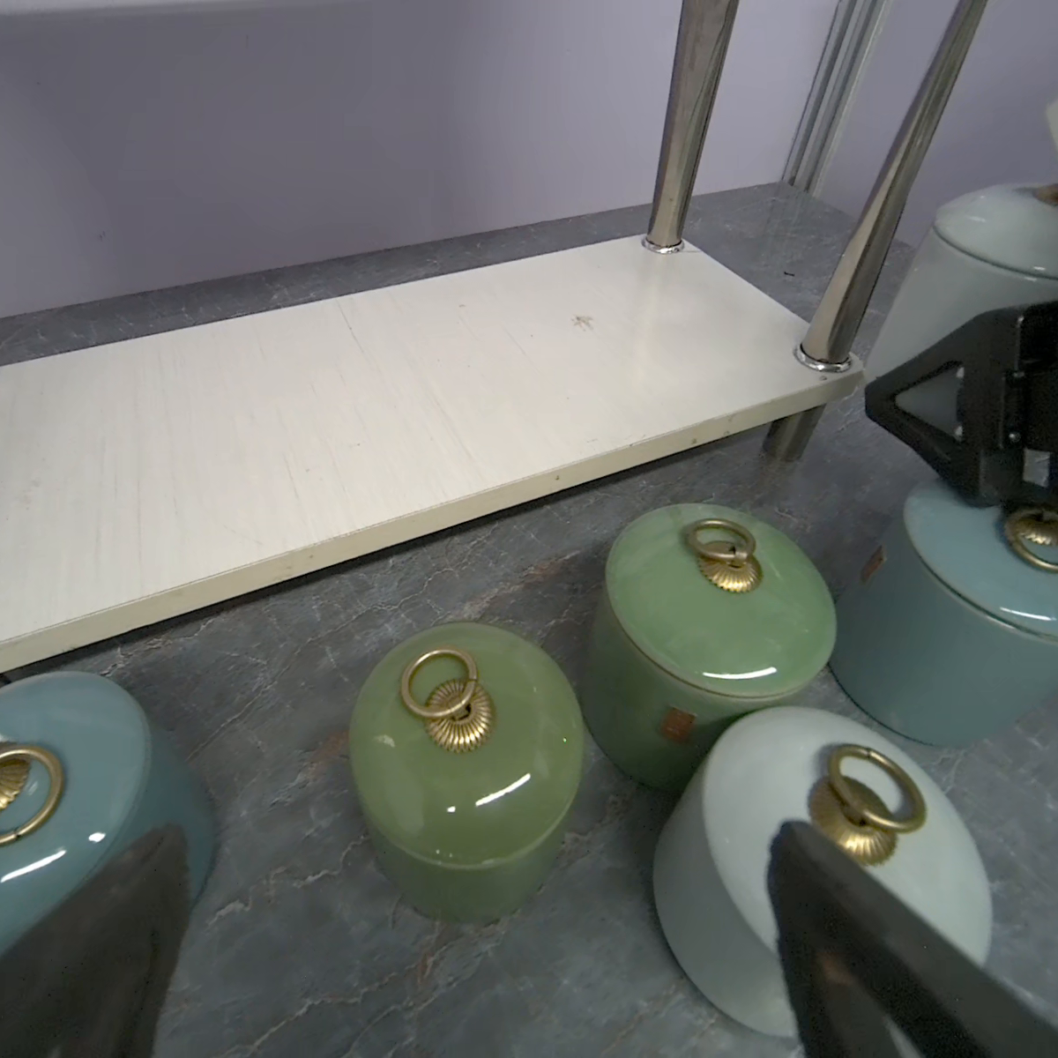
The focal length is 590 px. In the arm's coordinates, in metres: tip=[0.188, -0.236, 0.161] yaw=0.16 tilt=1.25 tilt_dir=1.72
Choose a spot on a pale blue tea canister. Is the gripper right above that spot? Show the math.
Pale blue tea canister: at (14, 805)
Spot straight below the gripper: (453, 1015)
Gap right in the picture ≈ -0.122 m
Gap up in the picture ≈ 0.033 m
Picture right, in the arm's axes = (cos(yaw), sin(yaw)) = (cos(0.16), sin(0.16)) = (0.987, 0.159)
Picture up, in the arm's axes = (-sin(yaw), cos(yaw)) = (-0.159, 0.987)
Move = gap right · picture right + gap up · picture up = -0.122 · (0.987, 0.159) + 0.033 · (-0.159, 0.987) = (-0.126, 0.013) m
Goal = tip + move = (0.188, -0.236) + (-0.126, 0.013) = (0.062, -0.223) m
Distance to move = √((-0.126)² + 0.013²) = 0.127 m
Lined up (within 0.02 m)? 0.127 ≥ 0.02, so no
